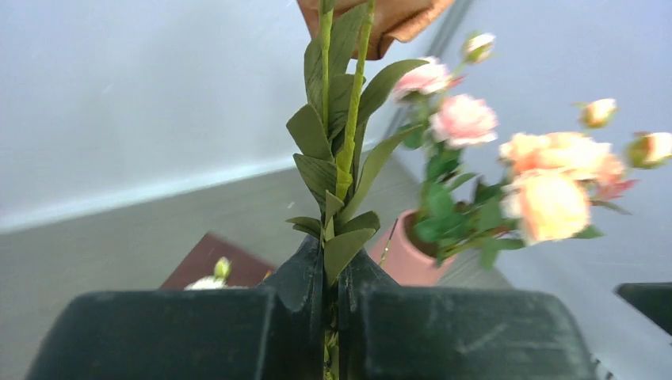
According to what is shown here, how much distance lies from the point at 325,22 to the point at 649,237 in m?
0.780

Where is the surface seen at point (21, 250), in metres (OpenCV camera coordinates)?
(-0.495, 0.092, 0.533)

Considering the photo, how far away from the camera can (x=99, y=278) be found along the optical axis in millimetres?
542

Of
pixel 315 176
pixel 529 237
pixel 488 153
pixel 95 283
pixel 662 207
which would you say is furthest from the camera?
pixel 488 153

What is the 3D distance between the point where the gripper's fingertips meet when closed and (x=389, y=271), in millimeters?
324

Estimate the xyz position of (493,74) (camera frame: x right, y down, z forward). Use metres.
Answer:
(0.354, -0.265, 0.766)

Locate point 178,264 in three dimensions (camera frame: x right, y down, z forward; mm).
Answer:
(-275, 127, 597)

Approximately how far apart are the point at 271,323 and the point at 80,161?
2.179 ft

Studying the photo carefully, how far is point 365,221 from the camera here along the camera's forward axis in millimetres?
109

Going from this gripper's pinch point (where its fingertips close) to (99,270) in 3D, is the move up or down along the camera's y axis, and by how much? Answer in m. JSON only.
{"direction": "down", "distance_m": 0.109}

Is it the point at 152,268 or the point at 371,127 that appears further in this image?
the point at 371,127

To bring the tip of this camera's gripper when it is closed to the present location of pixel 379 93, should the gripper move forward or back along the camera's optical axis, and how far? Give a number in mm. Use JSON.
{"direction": "back", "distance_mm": 38}

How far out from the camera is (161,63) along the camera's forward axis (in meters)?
0.516

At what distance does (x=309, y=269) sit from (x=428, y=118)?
0.345m

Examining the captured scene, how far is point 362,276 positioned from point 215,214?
0.654 meters

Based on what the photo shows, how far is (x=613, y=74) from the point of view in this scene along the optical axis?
602 millimetres

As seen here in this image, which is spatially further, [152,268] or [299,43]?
[299,43]

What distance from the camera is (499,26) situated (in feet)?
2.398

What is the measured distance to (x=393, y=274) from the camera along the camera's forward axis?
0.449 metres

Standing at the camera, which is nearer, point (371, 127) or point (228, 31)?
point (228, 31)

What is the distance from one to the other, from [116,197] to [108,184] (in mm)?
32

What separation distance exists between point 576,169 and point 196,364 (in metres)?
0.377

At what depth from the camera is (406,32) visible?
0.337ft

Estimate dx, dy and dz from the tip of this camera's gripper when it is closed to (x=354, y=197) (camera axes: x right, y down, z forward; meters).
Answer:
(0.008, -0.016, -0.040)

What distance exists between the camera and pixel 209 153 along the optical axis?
69.8cm

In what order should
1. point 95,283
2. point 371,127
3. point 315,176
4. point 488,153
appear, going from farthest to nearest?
point 371,127 → point 488,153 → point 95,283 → point 315,176

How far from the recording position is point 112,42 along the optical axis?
46.0 cm
